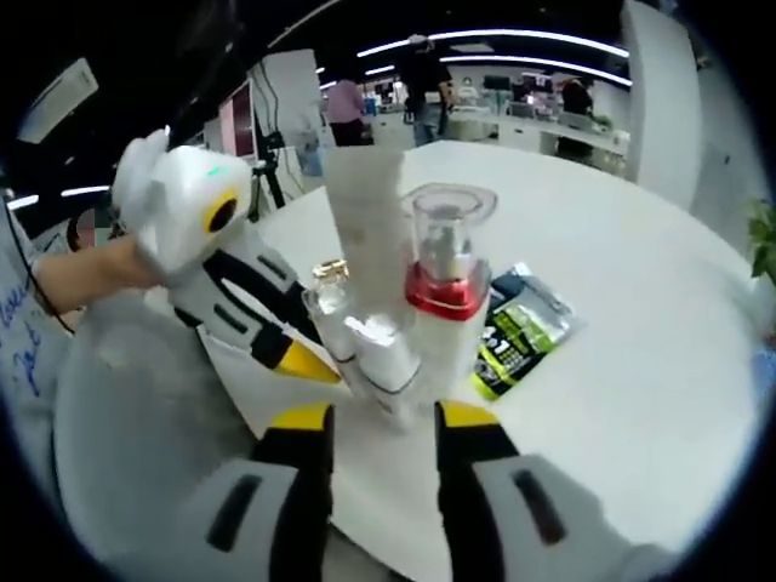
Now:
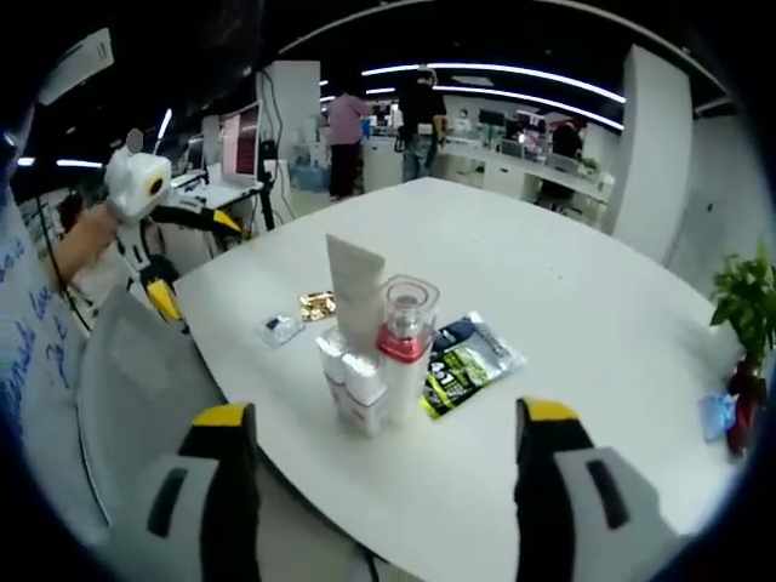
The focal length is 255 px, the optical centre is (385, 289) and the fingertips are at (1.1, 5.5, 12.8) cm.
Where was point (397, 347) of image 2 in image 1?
[439, 295]
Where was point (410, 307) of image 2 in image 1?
[453, 222]
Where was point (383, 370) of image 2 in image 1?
[412, 334]
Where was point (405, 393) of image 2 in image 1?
[453, 367]
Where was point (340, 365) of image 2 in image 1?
[342, 331]
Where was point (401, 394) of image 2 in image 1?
[448, 369]
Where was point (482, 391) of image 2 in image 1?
[547, 358]
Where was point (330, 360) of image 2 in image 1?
[327, 325]
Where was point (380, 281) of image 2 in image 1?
[401, 191]
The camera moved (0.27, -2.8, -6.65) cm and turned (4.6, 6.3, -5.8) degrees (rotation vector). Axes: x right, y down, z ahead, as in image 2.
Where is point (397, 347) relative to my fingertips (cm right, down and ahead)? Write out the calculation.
Same point in image 1: (439, 295)
Lens distortion: small
With the camera's turn undone = (439, 295) rotated by (-4.6, -6.3, 5.8) degrees = (409, 319)
Disparity in y = 319 - 347 = -28 px
Pixels from centre = 319 - 289 = 30 px
Depth = (focal length * move down - pixels from centre * move ahead) / disparity = (255 * (-2.8) - 30 * (-6.65)) / (-28) = (-714 - (-199.5)) / (-28) = -514.5 / (-28) = 18.4 cm
Right of the camera = (x - centre x) * depth / focal length = (397 - 385) * 18.4 / 255 = 0.9 cm
Down from the camera = (y - centre y) * depth / focal length = (347 - 289) * 18.4 / 255 = 4.2 cm
From the fingertips = (right, down, depth) - fingertips = (0.9, 4.2, 18.4) - (1.1, 5.5, 12.8) = (-0.2, -1.3, 5.6) cm
Is that point where the fingertips would close? no
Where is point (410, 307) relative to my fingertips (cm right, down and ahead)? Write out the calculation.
Same point in image 1: (453, 222)
Lens distortion: small
With the camera's turn undone = (453, 222) rotated by (-4.6, -6.3, 5.8) degrees = (428, 250)
Disparity in y = 250 - 307 = -57 px
Pixels from centre = 250 - 289 = -39 px
Depth = (focal length * move down - pixels from centre * move ahead) / disparity = (255 * (-2.8) - (-39) * (-6.65)) / (-57) = (-714 - 259.35) / (-57) = -973.35 / (-57) = 17.1 cm
Right of the camera = (x - centre x) * depth / focal length = (410 - 385) * 17.1 / 255 = 1.7 cm
Down from the camera = (y - centre y) * depth / focal length = (307 - 289) * 17.1 / 255 = 1.2 cm
From the fingertips = (right, down, depth) - fingertips = (1.7, 1.2, 17.1) - (1.1, 5.5, 12.8) = (0.6, -4.3, 4.3) cm
Is that point where the fingertips would close? no
